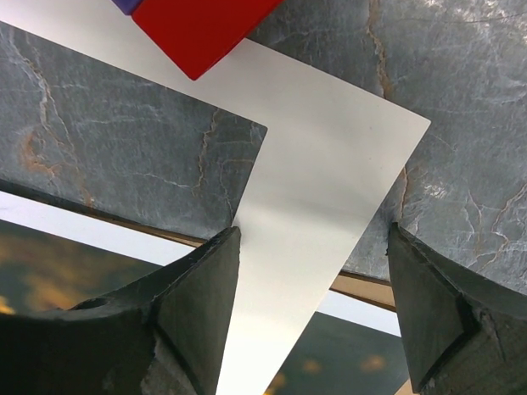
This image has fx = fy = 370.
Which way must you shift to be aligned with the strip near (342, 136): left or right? Right.
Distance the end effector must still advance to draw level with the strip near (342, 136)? ~1.6 cm.
